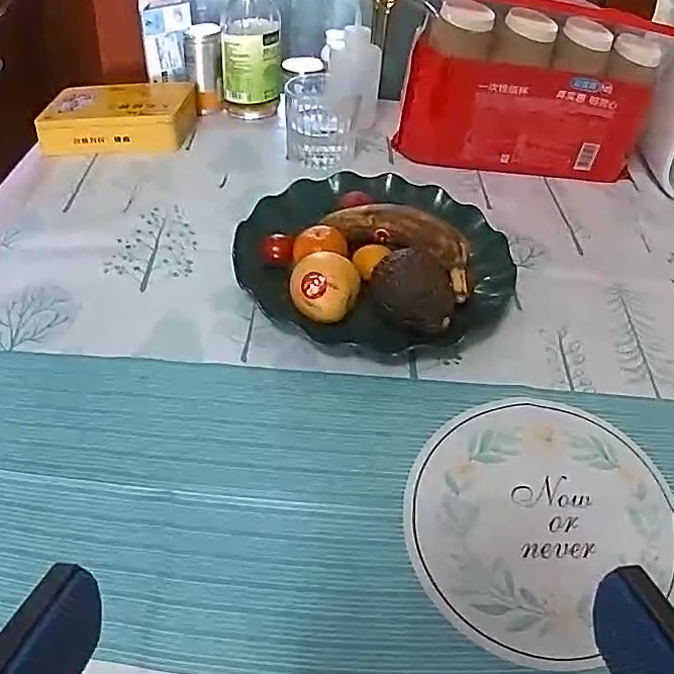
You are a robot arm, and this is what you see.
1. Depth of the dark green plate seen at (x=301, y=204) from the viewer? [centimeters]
56.8 cm, roughly.
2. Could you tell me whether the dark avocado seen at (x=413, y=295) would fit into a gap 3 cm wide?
no
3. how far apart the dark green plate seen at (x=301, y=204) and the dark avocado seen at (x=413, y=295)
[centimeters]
Around 18.5 cm.
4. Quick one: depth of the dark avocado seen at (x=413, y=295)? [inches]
The depth is 17.6 in.
